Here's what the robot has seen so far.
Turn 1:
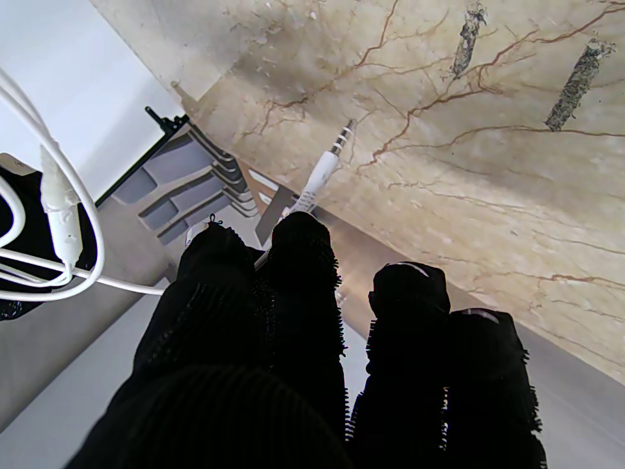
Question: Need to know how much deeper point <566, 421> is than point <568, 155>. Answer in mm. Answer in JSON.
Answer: {"estimate_mm": 186}

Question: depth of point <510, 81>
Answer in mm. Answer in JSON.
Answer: {"estimate_mm": 178}

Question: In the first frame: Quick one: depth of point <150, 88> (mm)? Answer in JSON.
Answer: {"estimate_mm": 1420}

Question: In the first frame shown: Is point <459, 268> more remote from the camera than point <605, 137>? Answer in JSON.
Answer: {"estimate": true}

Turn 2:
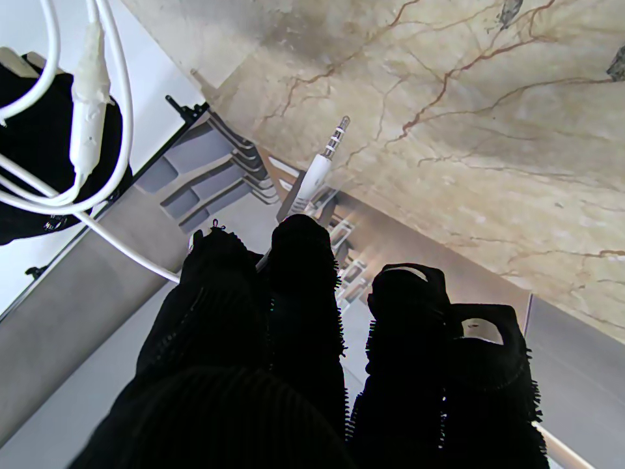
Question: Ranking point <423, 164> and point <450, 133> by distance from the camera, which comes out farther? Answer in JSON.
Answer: {"estimate": "point <423, 164>"}

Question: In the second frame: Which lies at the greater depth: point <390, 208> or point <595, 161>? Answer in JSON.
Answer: {"estimate": "point <390, 208>"}

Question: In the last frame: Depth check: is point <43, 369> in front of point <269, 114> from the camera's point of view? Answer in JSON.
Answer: {"estimate": false}

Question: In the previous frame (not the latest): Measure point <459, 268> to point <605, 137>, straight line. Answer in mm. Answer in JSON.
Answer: {"estimate_mm": 263}

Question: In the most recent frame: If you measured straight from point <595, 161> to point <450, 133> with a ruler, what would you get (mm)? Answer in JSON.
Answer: {"estimate_mm": 101}

